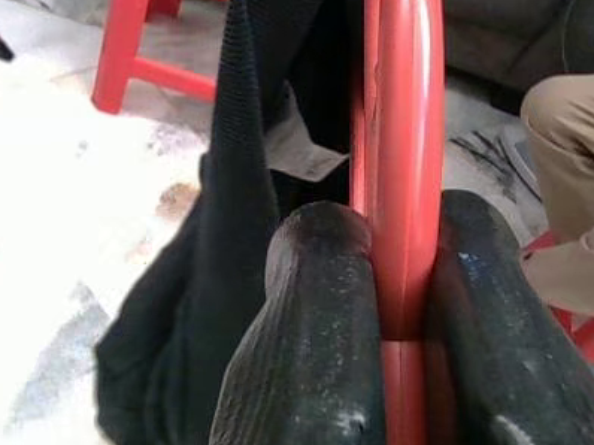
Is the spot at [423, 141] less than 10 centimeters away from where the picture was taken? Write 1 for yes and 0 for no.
1
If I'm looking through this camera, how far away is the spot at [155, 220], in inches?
The camera is 40.4 inches from the spot at [155, 220].
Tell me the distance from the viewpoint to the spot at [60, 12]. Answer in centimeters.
It's roughly 125.1 centimeters from the lens.
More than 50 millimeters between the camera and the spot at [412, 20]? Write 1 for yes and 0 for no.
1
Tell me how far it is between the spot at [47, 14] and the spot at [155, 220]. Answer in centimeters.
Close to 54.6 centimeters.
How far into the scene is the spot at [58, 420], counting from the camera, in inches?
About 31.9 inches from the camera.
